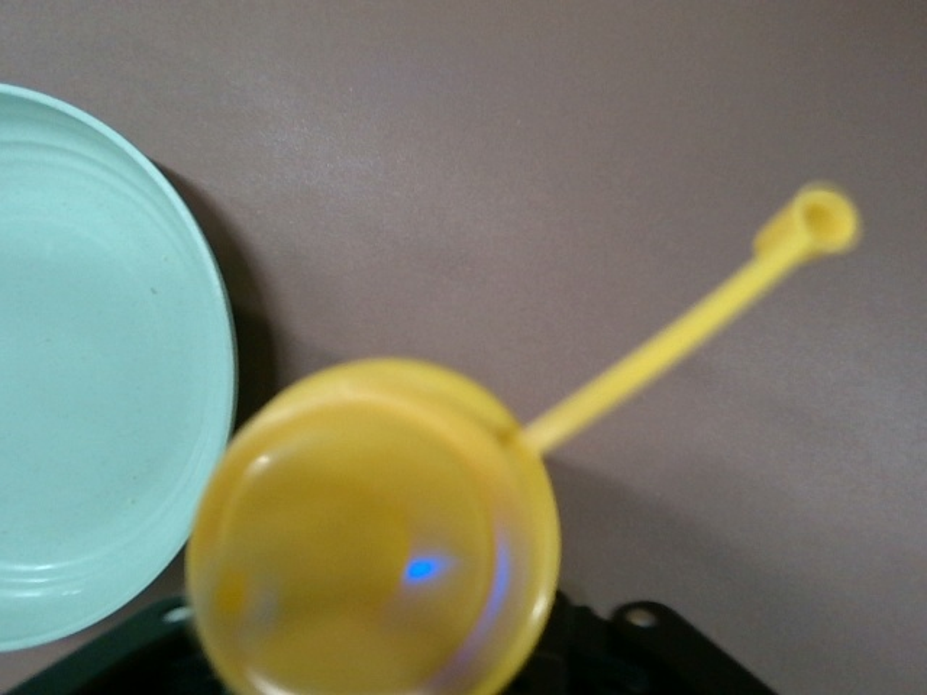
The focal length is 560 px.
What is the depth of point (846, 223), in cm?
19.6
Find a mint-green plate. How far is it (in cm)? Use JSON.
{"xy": [118, 343], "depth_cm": 21.3}
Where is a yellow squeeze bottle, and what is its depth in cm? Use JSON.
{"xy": [374, 546], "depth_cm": 10.0}
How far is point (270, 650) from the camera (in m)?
0.090
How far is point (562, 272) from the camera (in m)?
0.204
